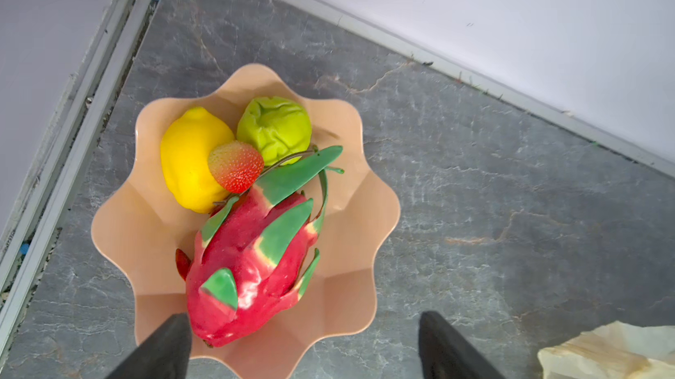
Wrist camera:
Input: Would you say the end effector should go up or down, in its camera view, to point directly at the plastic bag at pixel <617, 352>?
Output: down
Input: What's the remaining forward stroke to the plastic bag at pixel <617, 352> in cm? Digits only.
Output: 8.5
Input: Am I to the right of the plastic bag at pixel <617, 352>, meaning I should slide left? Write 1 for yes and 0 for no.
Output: 0
